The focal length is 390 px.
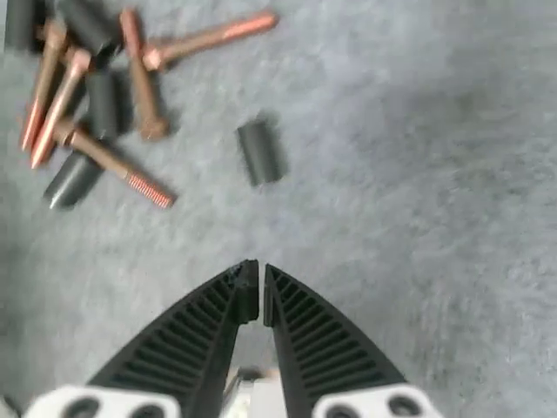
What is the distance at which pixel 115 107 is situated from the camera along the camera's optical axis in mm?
219

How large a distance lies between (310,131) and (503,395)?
20.9 cm

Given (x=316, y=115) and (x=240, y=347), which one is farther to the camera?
(x=240, y=347)

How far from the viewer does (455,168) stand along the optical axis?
0.231 meters

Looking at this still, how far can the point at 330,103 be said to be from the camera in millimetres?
228

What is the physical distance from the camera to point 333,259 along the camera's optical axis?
0.791 ft

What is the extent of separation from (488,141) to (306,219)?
115 millimetres

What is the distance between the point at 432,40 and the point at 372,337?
18.0cm

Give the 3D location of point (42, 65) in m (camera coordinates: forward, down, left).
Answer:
(0.219, -0.080, 0.137)

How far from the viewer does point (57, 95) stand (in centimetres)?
22.1

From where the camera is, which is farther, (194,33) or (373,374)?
(194,33)

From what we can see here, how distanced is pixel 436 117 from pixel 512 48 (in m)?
0.056

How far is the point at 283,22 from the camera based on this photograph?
0.733 ft

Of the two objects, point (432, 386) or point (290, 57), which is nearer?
point (290, 57)

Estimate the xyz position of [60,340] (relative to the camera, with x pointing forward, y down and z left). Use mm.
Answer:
(254, 84, 146)

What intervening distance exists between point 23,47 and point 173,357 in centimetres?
21.1

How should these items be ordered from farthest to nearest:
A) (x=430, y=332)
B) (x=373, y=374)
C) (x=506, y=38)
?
(x=430, y=332) → (x=506, y=38) → (x=373, y=374)

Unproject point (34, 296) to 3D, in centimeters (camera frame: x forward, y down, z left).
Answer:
(24.9, 5.5, 16.0)

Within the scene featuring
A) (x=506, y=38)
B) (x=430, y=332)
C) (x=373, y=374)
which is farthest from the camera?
(x=430, y=332)

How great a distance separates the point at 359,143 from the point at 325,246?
0.214ft

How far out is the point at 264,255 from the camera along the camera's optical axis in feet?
0.794

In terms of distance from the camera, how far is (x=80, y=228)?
0.794ft

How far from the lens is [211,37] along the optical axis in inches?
8.50
